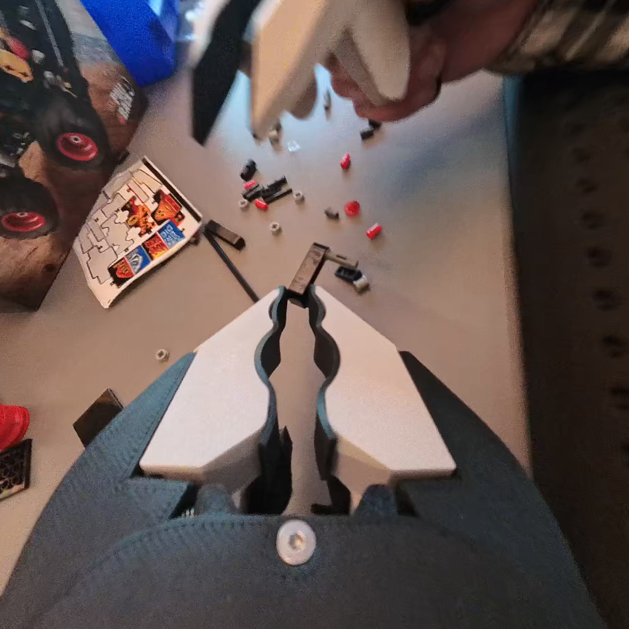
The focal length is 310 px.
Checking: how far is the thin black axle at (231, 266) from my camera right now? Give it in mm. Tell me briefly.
Close to 223 mm.
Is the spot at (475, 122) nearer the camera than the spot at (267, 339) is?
No
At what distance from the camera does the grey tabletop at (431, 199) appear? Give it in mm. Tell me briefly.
Roughly 213 mm from the viewpoint.
